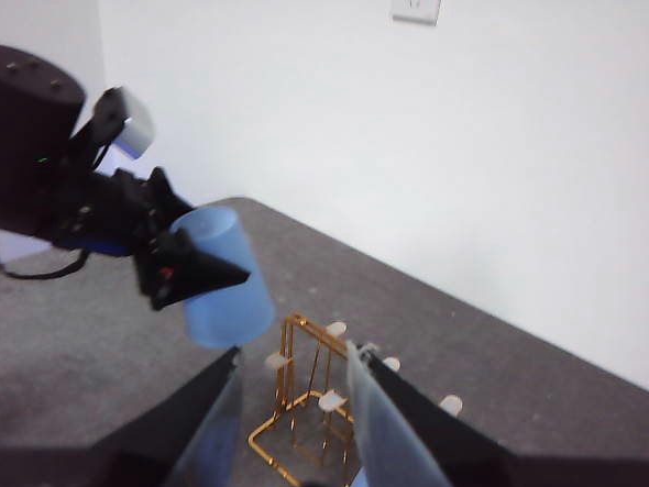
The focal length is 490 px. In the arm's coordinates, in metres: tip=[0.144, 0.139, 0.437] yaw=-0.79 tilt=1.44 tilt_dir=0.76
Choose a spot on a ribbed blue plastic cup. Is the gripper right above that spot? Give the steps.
Ribbed blue plastic cup: pixel (224, 318)
Spot straight below the gripper: below the picture
Error right in the picture ≈ -0.044 m
Error up in the picture ≈ 0.237 m
Picture right, in the arm's axes = (cos(yaw), sin(yaw)) = (cos(-0.79), sin(-0.79)) = (0.704, -0.710)
Picture up, in the arm's axes = (-sin(yaw), cos(yaw)) = (0.710, 0.704)
Move = error right × picture right + error up × picture up = -0.044 × (0.704, -0.710) + 0.237 × (0.710, 0.704) = (0.137, 0.198) m
Target = tip + move = (0.144, 0.139) + (0.137, 0.198) = (0.281, 0.337) m
Distance to move = √(0.137² + 0.198²) = 0.241 m
Lined up (within 0.02 m)? 0.241 ≥ 0.02, so no
